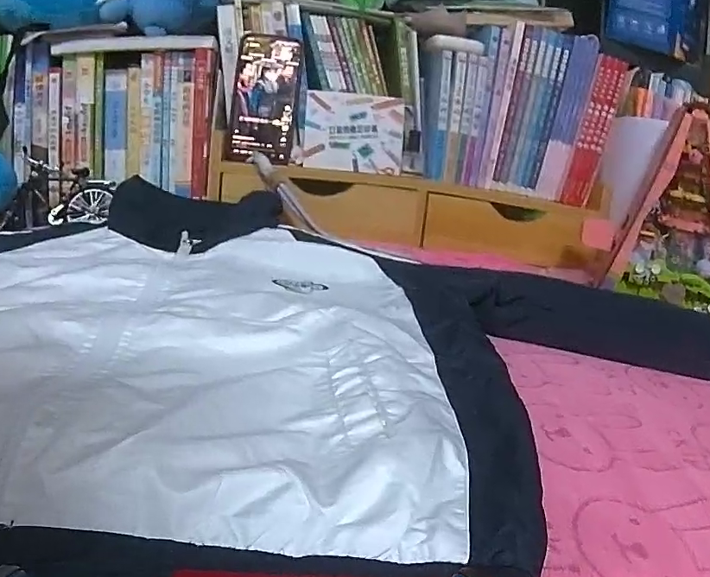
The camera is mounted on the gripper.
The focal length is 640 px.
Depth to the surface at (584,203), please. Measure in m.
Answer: 0.823 m
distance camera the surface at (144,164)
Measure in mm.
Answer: 765 mm
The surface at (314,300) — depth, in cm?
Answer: 48.5 cm
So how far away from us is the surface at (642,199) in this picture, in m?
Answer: 0.653 m
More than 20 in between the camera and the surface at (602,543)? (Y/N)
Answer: N
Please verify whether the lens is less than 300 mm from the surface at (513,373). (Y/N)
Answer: N
